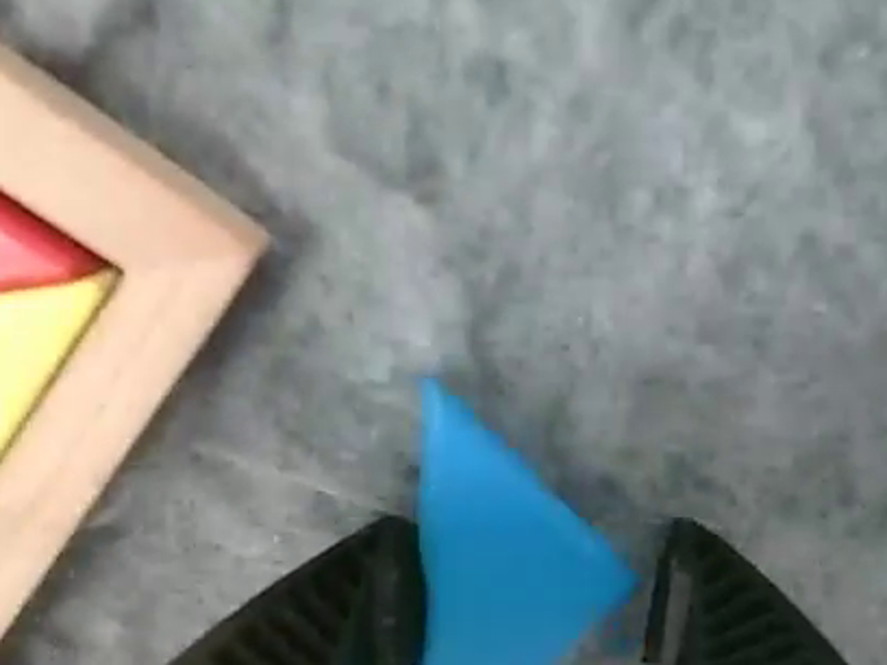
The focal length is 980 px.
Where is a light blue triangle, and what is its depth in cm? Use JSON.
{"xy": [507, 537], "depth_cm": 11.1}
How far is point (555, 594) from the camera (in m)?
0.11
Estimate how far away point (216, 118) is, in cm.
10.0
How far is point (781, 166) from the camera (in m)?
0.11
